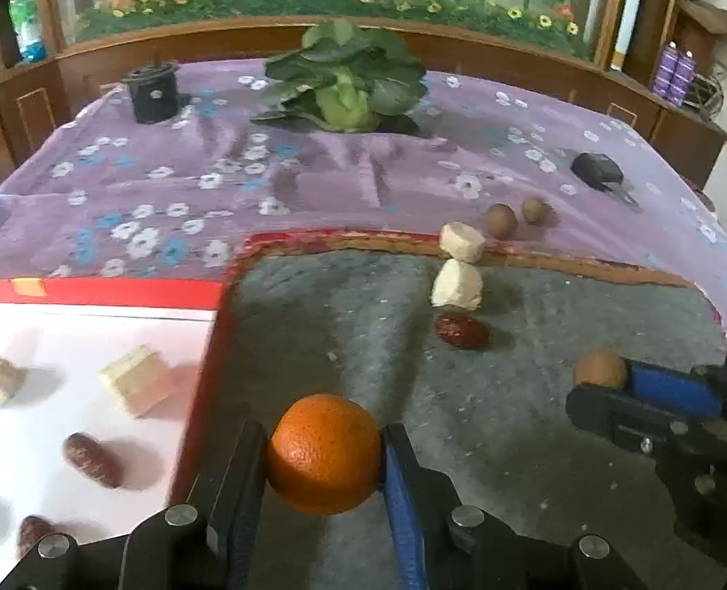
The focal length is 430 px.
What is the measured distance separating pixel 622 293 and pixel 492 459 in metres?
0.183

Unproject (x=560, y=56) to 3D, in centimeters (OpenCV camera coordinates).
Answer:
(67.1, -80.3, 116.5)

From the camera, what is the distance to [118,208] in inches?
11.98

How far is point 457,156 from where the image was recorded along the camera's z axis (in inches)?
15.39

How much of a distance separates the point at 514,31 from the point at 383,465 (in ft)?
4.811

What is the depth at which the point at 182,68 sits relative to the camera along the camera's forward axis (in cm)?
56.8

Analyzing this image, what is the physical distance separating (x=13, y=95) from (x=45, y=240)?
123.1 centimetres

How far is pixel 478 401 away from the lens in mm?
207

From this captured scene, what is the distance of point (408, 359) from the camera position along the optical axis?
220 mm

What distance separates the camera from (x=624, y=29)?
3.858 ft

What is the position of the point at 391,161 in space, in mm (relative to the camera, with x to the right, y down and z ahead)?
(26, -120, 373)

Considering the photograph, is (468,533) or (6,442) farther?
(6,442)

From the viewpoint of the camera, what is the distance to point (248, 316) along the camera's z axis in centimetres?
22.8

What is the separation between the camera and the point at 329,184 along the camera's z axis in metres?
0.341

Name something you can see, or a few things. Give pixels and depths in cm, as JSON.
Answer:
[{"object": "leafy plant", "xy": [345, 83], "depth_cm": 37.5}, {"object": "red tray", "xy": [216, 326], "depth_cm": 18.8}, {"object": "grey mat", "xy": [341, 326], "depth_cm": 23.0}]

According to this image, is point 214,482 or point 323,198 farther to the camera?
point 323,198

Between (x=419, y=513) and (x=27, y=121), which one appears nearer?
(x=419, y=513)

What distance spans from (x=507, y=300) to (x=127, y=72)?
53.02 inches
